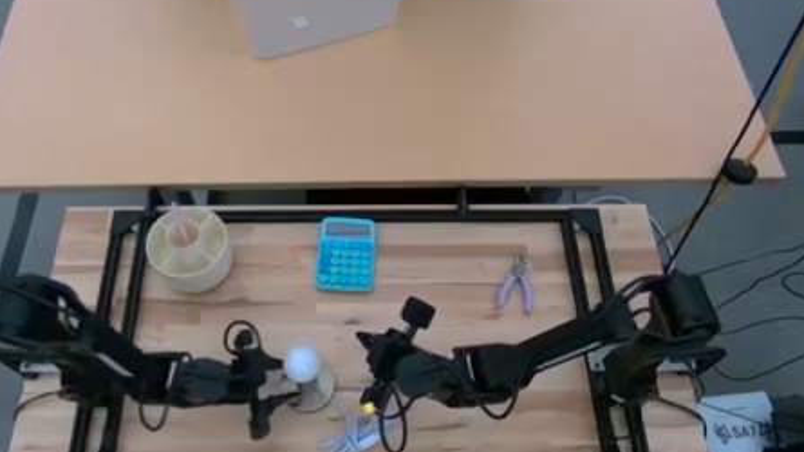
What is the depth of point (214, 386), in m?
0.842
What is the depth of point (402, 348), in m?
0.827
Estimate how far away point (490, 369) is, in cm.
78.7
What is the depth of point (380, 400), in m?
0.884
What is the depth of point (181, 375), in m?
0.830
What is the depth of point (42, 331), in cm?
71.0
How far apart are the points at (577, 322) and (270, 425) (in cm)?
48.9
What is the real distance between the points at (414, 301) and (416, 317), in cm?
2.5
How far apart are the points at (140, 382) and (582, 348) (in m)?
0.616
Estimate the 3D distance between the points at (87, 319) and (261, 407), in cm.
31.8
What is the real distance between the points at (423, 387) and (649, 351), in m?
0.319
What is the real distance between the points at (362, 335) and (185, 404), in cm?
30.0
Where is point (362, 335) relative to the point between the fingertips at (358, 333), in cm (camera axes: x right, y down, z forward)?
0.6, 0.2, -1.5
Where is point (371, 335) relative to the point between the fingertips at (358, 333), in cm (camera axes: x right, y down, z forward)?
2.0, 0.1, -2.7
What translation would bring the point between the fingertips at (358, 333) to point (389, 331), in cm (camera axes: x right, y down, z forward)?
4.6, -0.7, -6.3
